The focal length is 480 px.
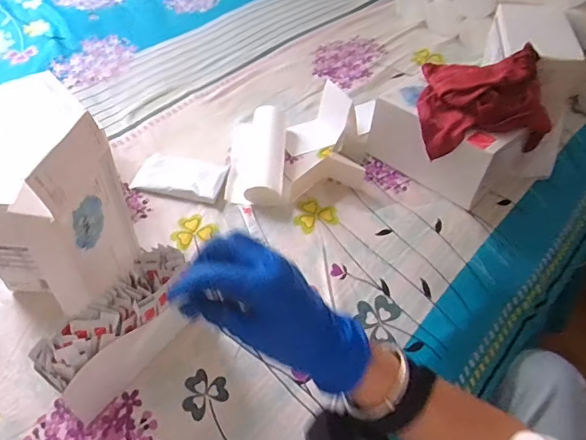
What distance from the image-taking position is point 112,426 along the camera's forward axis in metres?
0.47

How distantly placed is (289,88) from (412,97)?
0.27 m

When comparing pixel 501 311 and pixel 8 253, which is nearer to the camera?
pixel 8 253

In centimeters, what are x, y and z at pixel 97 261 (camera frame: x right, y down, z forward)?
(-20.3, 4.4, 49.7)

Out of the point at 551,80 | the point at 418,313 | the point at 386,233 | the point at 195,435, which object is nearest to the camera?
the point at 195,435

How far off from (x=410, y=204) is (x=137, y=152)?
42.8 cm

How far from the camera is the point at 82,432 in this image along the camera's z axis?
469mm

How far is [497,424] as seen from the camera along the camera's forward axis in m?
0.40

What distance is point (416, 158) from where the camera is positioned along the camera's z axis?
711mm

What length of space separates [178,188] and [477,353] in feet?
1.49

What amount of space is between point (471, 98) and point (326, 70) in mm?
362

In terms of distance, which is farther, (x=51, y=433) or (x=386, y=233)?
(x=386, y=233)

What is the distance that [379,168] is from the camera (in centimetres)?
75.4

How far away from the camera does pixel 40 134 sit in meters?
0.58

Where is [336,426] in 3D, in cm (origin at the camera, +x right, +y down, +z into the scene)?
(3.4, 16.3, 38.1)

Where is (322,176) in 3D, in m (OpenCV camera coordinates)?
(0.044, -0.065, 0.736)

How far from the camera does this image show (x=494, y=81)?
61.4cm

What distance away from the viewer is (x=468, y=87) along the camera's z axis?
0.65 meters

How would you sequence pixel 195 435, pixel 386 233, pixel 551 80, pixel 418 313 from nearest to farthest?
pixel 195 435 → pixel 418 313 → pixel 386 233 → pixel 551 80

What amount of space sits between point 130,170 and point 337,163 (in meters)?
0.32

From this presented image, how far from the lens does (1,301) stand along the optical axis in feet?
1.86

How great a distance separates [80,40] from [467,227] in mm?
823

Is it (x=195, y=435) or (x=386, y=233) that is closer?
(x=195, y=435)
